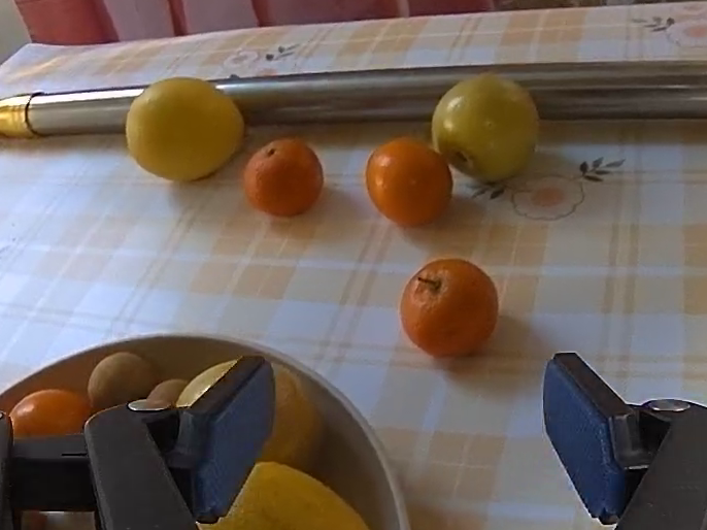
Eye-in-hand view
1. Is the yellow-green fruit at <485, 122> narrow enough for fingers limited to a 0.08 meters opening?
yes
2. Does the yellow fruit at <182, 131> measure more than 0.085 meters in width?
no
3. Judging by the photo, is the yellow-green fruit at <485, 122> more to the left or more to the right than the yellow fruit at <182, 131>?
right
